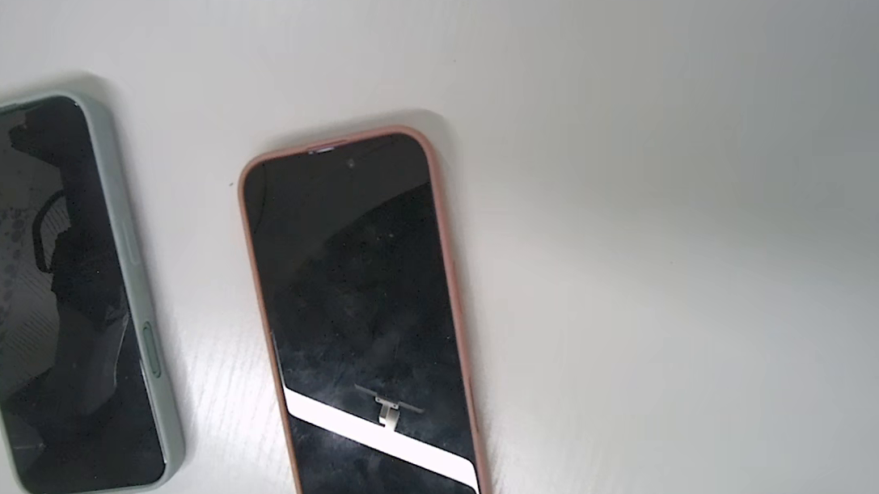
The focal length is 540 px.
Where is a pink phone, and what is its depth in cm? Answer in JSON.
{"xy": [363, 341], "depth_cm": 20.1}
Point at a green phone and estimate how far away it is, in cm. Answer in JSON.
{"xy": [56, 297], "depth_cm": 21.6}
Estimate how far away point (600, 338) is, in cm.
20.0
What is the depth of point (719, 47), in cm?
18.5
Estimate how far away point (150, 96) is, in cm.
21.1
